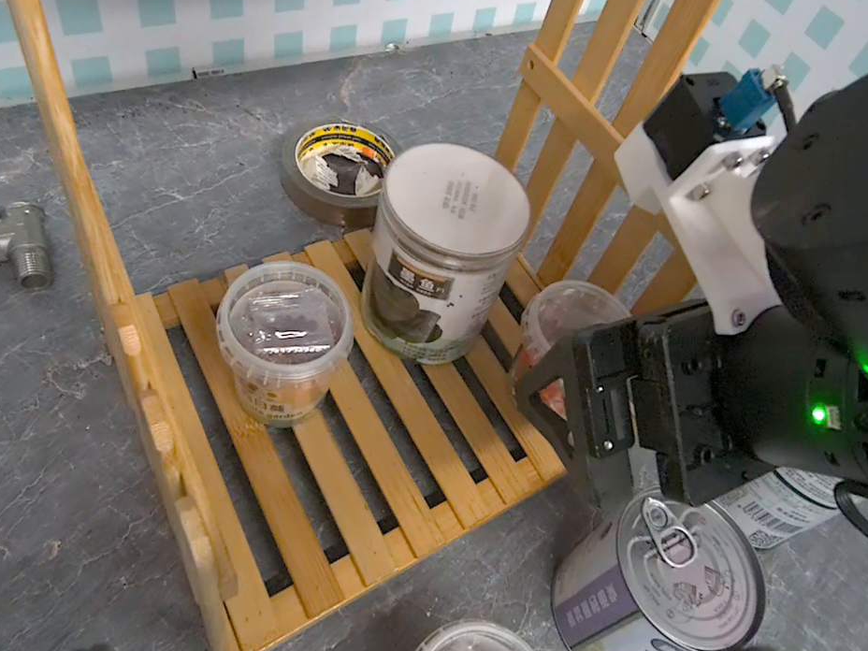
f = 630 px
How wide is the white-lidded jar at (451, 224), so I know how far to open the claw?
7.6 centimetres

